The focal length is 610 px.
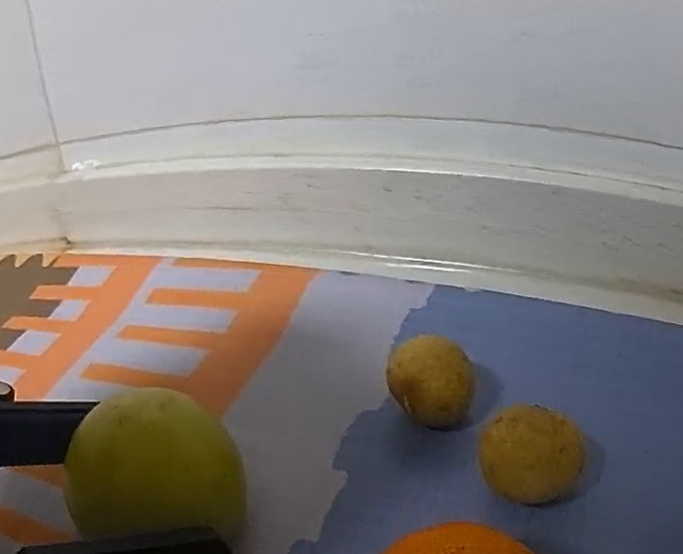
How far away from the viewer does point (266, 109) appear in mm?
281

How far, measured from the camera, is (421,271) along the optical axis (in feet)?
0.84

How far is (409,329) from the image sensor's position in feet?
0.72

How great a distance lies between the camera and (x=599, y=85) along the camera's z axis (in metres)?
0.22

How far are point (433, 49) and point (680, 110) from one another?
0.326 feet

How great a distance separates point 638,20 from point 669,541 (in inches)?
7.24

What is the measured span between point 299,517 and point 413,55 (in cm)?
18.4

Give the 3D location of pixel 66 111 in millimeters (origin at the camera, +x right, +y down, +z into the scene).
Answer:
(-160, -105, 325)

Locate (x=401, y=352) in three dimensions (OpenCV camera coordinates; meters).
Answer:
(0.018, 0.022, 0.179)

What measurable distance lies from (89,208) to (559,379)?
27.4 cm

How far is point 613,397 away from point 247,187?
0.620ft

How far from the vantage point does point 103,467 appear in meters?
0.13

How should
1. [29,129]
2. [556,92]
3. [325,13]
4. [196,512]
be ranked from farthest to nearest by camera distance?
[29,129] → [325,13] → [556,92] → [196,512]

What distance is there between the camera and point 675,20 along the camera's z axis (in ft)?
0.63

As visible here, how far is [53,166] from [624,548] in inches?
14.21

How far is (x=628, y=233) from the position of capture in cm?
22.6

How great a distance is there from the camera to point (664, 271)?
22.5cm

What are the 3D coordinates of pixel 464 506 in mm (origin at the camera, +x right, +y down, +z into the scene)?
(32, 61, 151)

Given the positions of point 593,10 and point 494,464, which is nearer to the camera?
point 494,464

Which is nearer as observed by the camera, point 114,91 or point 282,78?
point 282,78

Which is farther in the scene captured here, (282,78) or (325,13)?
(282,78)

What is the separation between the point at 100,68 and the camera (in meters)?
0.30

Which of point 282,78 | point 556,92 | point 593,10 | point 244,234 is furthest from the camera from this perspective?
point 244,234
